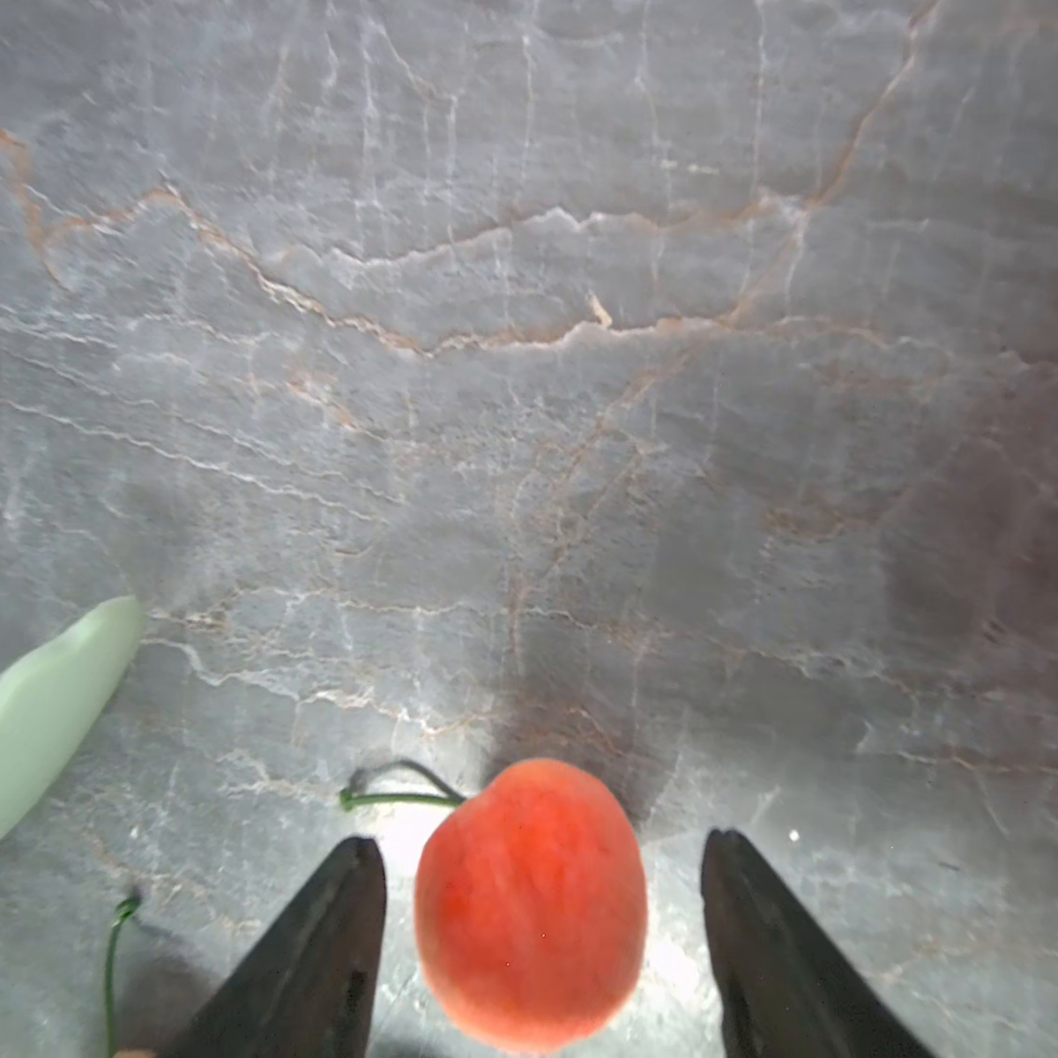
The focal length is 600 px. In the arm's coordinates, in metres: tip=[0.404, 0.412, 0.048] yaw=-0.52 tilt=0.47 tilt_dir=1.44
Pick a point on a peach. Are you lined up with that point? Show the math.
Peach: at (531, 902)
Going straight down, the gripper lands at: (534, 865)
Gap right in the image ≈ 0.000 m
Gap up in the image ≈ -0.004 m
Image right, in the arm's axes = (cos(yaw), sin(yaw)) = (cos(-0.52), sin(-0.52)) = (0.868, -0.497)
Image up, in the arm's axes = (-sin(yaw), cos(yaw)) = (0.497, 0.868)
Move = gap right · image right + gap up · image up = 0.000 · (0.868, -0.497) + (-0.004) · (0.497, 0.868) = (-0.002, -0.003) m
Goal = tip + move = (0.404, 0.412) + (-0.002, -0.003) = (0.402, 0.409) m
Distance to move = √((-0.002)² + (-0.003)²) = 0.004 m
Lined up (within 0.02 m)? 0.004 < 0.02, so yes
